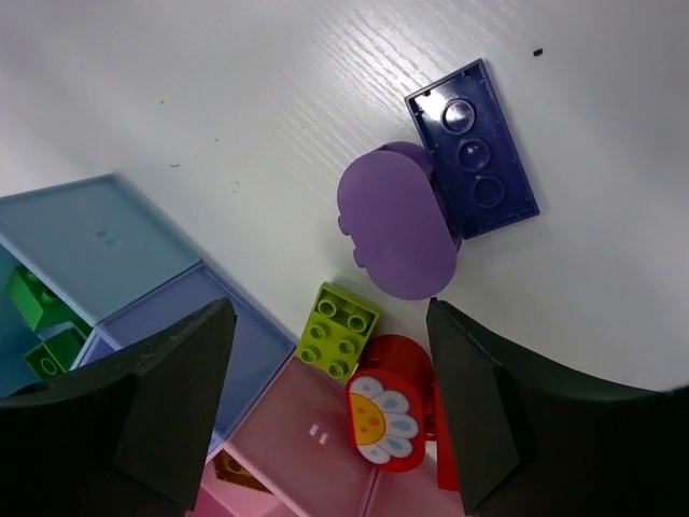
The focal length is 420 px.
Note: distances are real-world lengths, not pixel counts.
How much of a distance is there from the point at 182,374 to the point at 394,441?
136 millimetres

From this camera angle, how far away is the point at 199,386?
0.117m

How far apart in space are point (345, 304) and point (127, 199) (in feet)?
0.459

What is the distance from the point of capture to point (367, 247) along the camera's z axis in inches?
6.89

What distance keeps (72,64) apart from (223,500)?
311mm

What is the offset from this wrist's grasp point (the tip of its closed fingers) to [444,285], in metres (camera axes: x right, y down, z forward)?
(0.046, -0.007, 0.023)

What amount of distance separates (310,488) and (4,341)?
0.790 ft

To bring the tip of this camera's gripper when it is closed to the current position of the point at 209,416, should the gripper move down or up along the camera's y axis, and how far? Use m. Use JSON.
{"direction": "down", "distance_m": 0.028}

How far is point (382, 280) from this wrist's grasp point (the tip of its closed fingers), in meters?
0.037

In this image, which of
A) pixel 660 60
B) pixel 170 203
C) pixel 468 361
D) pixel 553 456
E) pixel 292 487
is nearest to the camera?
pixel 553 456

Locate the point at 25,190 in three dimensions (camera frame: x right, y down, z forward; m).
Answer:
(-0.210, -0.045, 0.271)

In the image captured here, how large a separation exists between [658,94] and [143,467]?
0.195 metres

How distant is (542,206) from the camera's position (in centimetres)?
17.6

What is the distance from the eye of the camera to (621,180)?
0.163m

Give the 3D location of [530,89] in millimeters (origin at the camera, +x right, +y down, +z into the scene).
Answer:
(70, -65, 162)

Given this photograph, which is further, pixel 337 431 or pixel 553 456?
pixel 337 431

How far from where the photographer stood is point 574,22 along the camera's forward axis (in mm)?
150

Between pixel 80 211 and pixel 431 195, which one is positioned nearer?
pixel 431 195

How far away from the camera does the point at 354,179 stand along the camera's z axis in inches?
6.53

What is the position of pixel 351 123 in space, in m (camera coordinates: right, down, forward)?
(0.001, -0.061, 0.189)

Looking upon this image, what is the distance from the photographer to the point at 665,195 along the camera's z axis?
160 mm

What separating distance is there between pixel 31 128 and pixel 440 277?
0.255 metres

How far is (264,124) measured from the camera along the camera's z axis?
7.95 inches

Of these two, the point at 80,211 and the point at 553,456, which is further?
the point at 80,211

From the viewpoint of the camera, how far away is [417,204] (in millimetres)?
163

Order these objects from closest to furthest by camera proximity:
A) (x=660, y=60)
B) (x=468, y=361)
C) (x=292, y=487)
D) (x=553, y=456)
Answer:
(x=553, y=456) → (x=468, y=361) → (x=660, y=60) → (x=292, y=487)

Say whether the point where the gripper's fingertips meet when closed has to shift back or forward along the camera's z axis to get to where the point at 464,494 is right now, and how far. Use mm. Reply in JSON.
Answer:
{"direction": "back", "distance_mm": 40}
